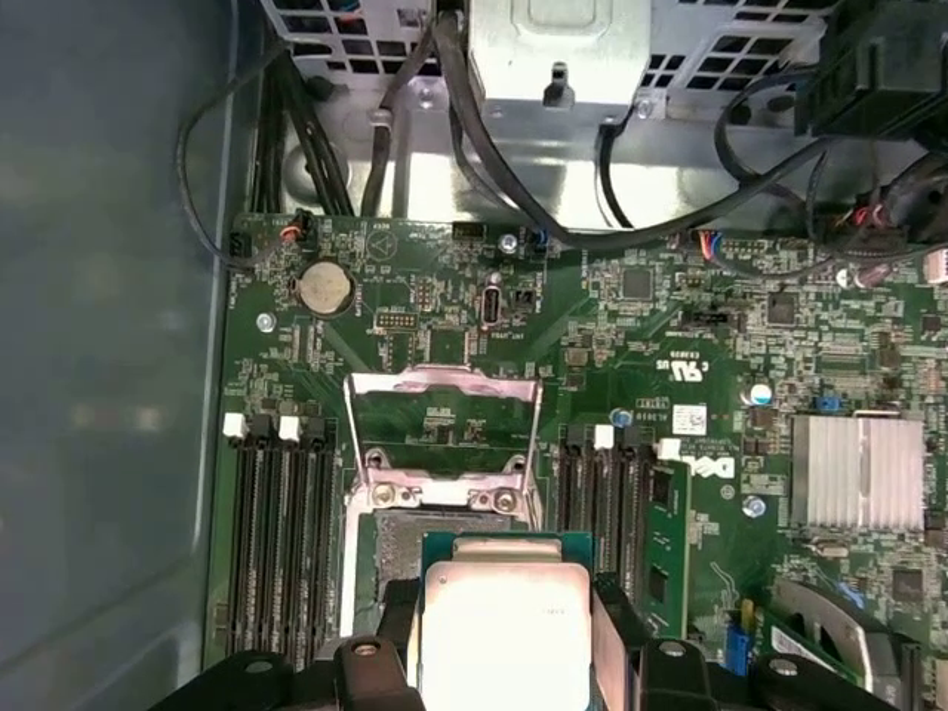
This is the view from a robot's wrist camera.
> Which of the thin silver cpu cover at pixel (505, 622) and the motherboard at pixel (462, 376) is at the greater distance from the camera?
The motherboard
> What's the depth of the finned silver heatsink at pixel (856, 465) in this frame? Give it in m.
0.219 m
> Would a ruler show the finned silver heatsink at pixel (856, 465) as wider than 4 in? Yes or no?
No
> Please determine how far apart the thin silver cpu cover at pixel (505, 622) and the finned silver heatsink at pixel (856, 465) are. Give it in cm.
15.9 cm
